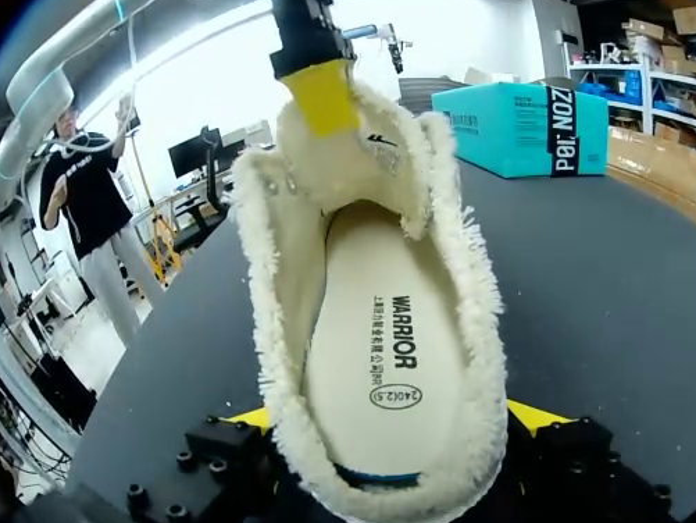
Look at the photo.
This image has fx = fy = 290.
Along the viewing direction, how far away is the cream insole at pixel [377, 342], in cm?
It's about 10.4 centimetres away.
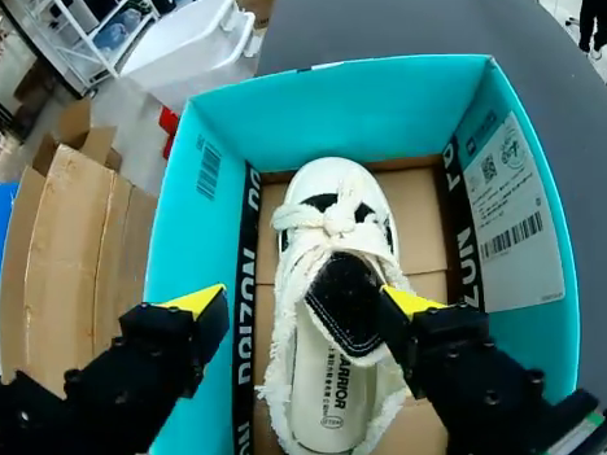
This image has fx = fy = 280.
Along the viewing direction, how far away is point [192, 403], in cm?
It's about 13.9 centimetres away.
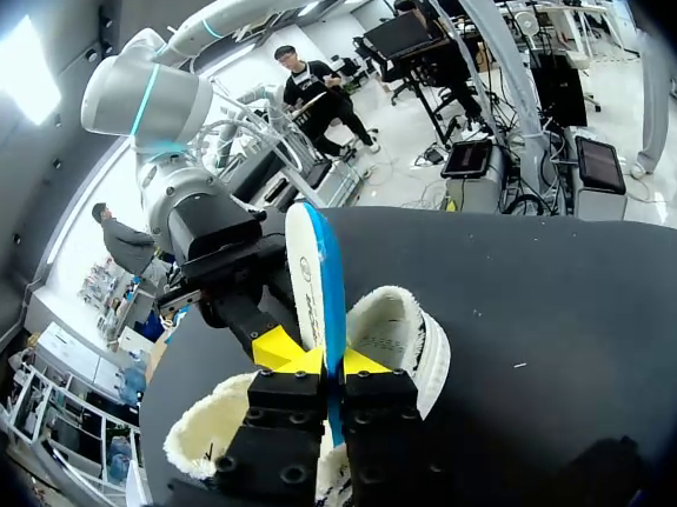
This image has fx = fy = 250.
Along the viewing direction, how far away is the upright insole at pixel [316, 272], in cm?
It's about 10.1 centimetres away.
